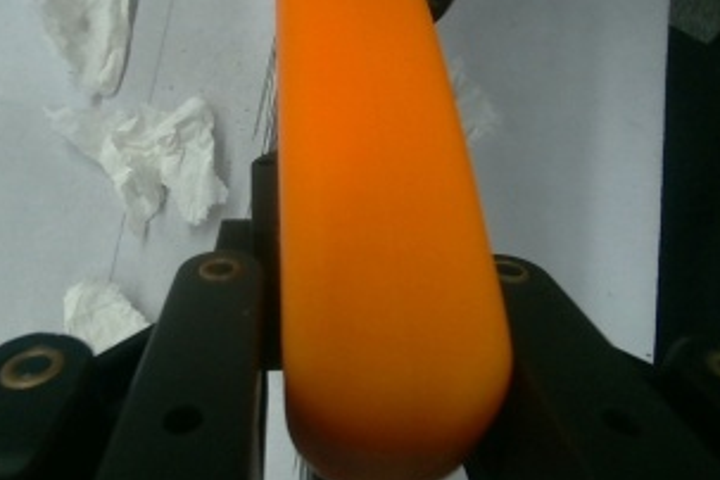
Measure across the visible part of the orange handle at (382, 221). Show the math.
Physical size ≈ 2.9 cm
Opposite edges: (281, 224), (480, 220)
Size in the image = √((480 - 281)² + (224 - 220)²) = 199 px
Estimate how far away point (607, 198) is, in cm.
19.7
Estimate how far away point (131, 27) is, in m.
0.201
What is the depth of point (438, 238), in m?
0.073
